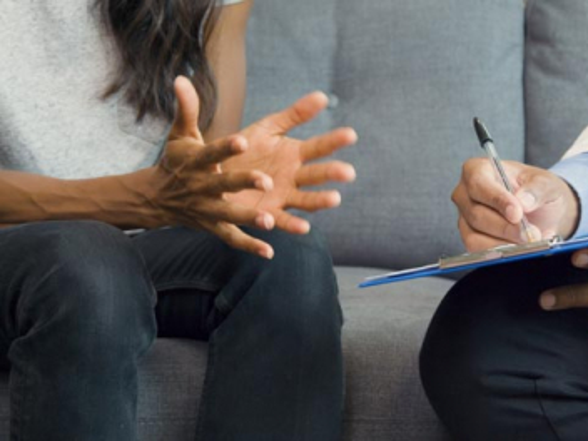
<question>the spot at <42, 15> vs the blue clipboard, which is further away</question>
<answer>The spot at <42, 15></answer>
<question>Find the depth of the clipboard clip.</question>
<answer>1.59m</answer>
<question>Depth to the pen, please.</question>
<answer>1.76m</answer>
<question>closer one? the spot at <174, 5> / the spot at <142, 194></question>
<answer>The spot at <142, 194></answer>
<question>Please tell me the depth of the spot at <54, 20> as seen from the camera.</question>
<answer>2.11m</answer>
